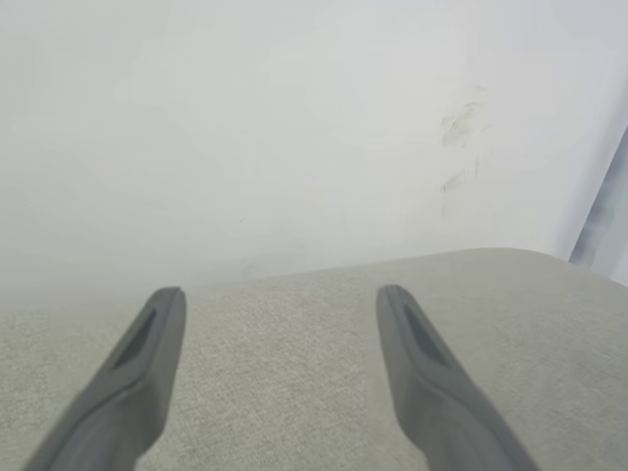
What's nearer the camera in this picture, the point at x=334, y=213 or the point at x=170, y=250? Reply in plain English.
Of the point at x=334, y=213 and the point at x=170, y=250, the one in front from the camera's view is the point at x=170, y=250.
Which is more close to camera, the point at x=522, y=351 or the point at x=168, y=172? Reply in plain English.
Of the two, the point at x=522, y=351 and the point at x=168, y=172, the one nearest the camera is the point at x=522, y=351.
Does the point at x=33, y=368 lie farther from the camera than the point at x=543, y=174?
no
